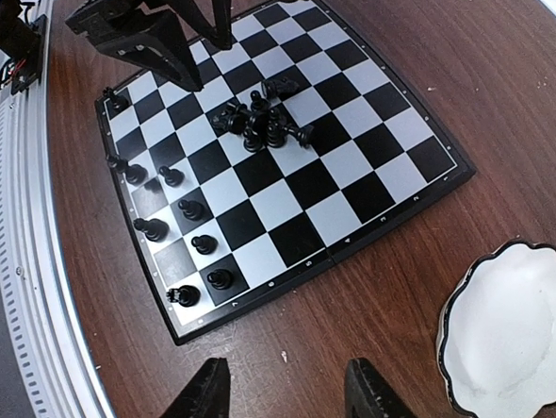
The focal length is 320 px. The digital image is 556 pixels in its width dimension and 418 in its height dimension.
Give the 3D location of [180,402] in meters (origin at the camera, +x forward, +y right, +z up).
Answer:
(0.067, -0.024, -0.048)

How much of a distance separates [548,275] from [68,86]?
0.574 metres

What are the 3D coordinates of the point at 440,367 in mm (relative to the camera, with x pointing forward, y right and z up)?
(173, 105, -104)

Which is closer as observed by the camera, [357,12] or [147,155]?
[147,155]

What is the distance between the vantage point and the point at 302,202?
0.803ft

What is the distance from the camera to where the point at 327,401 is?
218 millimetres

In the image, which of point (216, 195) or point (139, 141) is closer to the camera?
point (216, 195)

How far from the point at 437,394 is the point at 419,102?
246mm

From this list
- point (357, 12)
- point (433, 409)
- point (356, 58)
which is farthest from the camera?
point (357, 12)

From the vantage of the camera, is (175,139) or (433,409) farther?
(175,139)

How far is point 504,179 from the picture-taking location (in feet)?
0.778

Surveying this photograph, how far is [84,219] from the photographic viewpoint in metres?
0.294

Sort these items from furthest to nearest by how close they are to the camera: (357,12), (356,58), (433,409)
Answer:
1. (357,12)
2. (356,58)
3. (433,409)

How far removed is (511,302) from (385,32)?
0.289 metres

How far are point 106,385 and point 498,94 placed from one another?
0.481 metres

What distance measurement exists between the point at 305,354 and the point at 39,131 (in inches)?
16.66

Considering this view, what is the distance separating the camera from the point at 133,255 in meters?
0.274

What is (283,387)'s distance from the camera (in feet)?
0.742

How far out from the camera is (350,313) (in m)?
0.234

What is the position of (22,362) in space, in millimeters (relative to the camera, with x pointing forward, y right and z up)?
(261, -300, -181)

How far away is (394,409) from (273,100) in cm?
25.5

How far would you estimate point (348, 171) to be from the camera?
0.245 meters

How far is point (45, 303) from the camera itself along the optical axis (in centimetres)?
27.6
